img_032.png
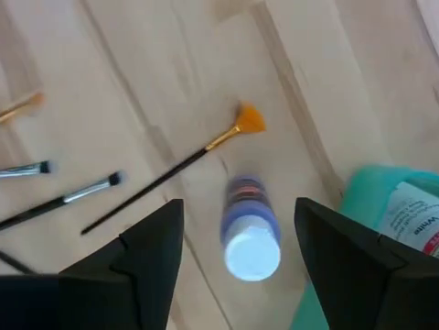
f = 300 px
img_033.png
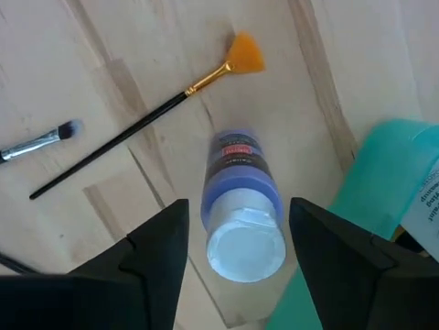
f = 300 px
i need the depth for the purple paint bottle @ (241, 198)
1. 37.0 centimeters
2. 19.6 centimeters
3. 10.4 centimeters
3.
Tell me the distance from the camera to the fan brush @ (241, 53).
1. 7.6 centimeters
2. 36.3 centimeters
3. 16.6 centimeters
3.
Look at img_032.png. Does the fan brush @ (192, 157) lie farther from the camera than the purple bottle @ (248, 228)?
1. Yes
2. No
1.
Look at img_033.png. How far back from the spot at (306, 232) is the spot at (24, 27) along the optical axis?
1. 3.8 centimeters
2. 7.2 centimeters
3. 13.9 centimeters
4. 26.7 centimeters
2.
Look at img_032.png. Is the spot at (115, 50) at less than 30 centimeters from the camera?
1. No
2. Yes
2.
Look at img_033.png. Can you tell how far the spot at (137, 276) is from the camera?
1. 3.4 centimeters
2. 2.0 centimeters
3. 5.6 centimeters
3.
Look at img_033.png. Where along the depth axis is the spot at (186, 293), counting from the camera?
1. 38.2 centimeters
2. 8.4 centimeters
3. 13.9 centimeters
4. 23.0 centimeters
4.
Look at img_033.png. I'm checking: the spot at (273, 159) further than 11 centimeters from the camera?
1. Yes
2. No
1.
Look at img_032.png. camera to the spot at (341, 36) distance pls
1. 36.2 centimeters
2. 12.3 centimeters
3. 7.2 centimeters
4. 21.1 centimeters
4.
